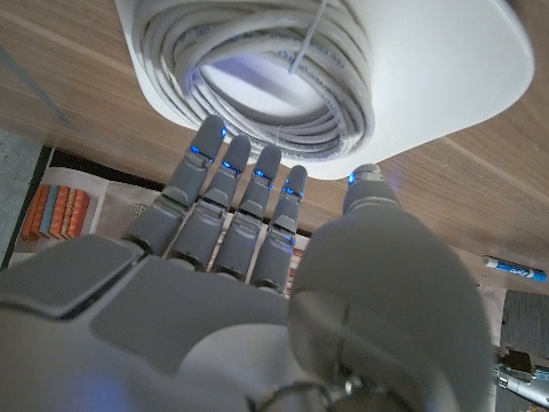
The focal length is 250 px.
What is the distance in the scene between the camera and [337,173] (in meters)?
0.262

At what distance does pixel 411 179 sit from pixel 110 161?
24.83 inches

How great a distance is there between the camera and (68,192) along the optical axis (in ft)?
1.836

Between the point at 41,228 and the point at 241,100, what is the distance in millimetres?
576

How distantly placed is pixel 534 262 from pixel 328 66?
59.1cm

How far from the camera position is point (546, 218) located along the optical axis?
29.0 centimetres

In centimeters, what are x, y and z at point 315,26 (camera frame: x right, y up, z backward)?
(1.7, 6.9, -10.8)

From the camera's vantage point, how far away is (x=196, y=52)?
0.402 feet

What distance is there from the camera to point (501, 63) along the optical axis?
113 millimetres

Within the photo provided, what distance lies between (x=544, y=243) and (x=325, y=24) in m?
0.454

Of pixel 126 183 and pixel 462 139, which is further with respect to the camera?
pixel 126 183

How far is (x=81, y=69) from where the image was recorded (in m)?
0.246

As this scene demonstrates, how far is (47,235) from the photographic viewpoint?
528mm

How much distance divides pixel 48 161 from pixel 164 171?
32.6 centimetres

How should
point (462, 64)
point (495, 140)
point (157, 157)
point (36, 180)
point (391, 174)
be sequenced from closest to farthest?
point (462, 64)
point (495, 140)
point (391, 174)
point (157, 157)
point (36, 180)

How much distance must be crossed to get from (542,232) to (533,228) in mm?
19

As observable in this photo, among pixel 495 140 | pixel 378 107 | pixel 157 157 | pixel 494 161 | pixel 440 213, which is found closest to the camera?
pixel 378 107

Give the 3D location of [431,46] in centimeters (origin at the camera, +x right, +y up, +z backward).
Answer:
(7.2, 6.8, -11.9)

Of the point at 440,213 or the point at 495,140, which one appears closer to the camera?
the point at 495,140

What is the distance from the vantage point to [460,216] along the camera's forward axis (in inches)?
13.95

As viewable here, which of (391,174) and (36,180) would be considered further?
(36,180)

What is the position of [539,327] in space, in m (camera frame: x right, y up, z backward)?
(1.642, -0.701, -1.586)

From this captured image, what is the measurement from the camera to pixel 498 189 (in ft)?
0.846
